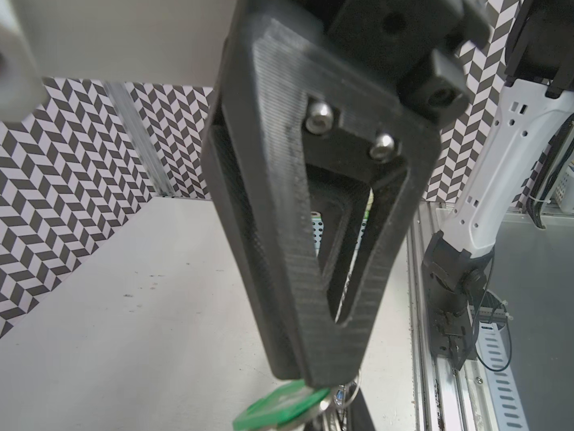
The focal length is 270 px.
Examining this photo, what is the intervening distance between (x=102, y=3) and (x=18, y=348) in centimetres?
63.2

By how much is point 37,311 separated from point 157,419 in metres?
0.348

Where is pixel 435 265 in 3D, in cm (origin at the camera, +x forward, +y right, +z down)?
(36.8, 22.2, 7.0)

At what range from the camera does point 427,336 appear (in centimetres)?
39.8

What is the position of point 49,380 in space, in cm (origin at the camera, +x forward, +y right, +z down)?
(44.7, -35.3, 23.5)

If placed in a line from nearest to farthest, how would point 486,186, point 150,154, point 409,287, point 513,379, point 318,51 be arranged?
point 318,51 < point 486,186 < point 513,379 < point 409,287 < point 150,154

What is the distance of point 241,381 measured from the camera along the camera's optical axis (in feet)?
1.286

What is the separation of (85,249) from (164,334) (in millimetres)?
305

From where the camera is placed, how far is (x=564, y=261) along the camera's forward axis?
0.465 meters

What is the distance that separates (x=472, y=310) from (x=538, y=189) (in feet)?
1.128

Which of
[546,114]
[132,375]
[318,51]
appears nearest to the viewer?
[318,51]

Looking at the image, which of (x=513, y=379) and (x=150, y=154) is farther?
(x=150, y=154)

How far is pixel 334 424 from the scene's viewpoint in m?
0.073

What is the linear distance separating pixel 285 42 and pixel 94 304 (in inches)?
24.80

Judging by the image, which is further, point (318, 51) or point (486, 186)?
point (486, 186)

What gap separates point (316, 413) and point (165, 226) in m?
0.705

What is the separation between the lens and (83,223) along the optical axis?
0.637 metres

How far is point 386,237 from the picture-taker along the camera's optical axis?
0.079m

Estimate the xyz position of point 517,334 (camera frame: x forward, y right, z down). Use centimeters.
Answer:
(37.7, 37.7, 18.1)

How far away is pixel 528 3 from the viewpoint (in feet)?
0.784

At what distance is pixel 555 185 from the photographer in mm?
497

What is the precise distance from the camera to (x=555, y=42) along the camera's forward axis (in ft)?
0.734

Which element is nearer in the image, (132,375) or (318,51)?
(318,51)
